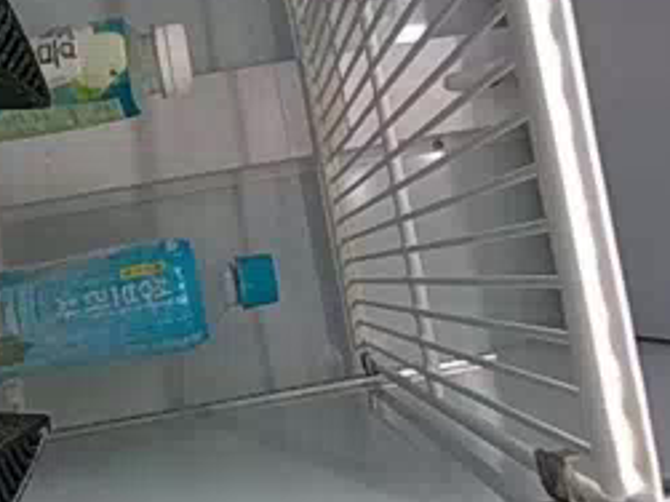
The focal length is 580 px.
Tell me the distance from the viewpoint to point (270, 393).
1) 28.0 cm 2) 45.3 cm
2

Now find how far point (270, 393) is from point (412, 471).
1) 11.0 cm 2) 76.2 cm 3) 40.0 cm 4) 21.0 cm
4

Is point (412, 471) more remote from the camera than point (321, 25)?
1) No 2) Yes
1

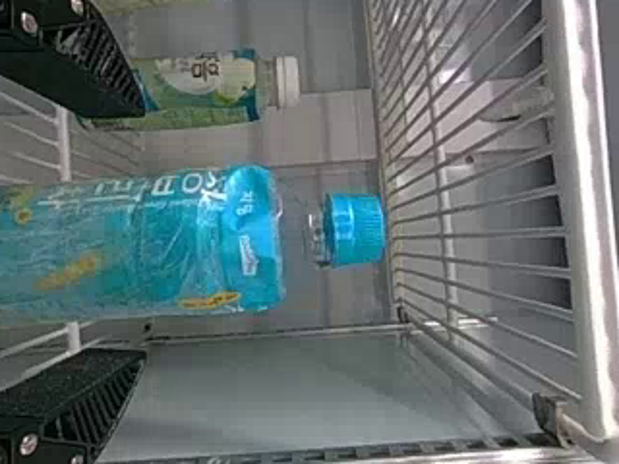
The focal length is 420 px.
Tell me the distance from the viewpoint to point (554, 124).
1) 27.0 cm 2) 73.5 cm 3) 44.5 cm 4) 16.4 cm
4

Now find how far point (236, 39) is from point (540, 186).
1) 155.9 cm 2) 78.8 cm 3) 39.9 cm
3

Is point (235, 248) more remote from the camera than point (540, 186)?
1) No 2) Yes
1

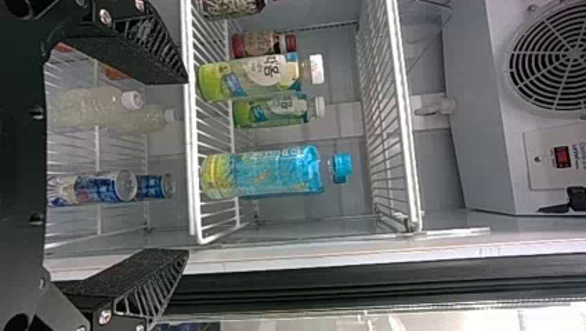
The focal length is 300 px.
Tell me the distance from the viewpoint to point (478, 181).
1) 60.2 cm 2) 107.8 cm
1

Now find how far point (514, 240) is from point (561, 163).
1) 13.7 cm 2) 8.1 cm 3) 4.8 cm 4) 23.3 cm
4

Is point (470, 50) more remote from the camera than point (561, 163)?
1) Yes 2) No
1

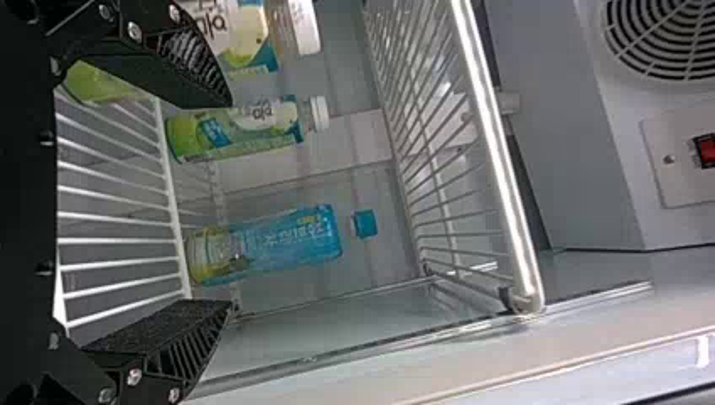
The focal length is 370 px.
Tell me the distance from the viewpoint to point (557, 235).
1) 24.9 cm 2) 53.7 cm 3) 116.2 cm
2

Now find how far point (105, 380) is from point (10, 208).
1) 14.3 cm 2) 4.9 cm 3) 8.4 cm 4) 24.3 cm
2

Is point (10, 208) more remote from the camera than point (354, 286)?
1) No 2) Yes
1

